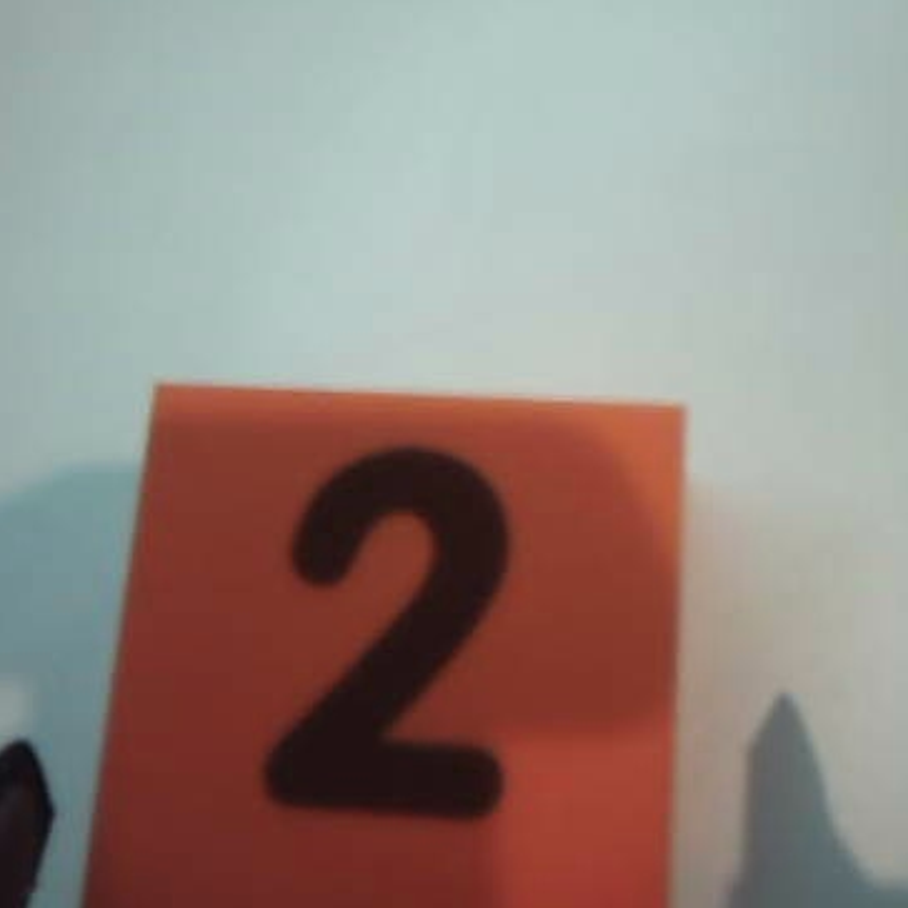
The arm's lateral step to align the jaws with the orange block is 0.9cm left.
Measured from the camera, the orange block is 10.1cm away.
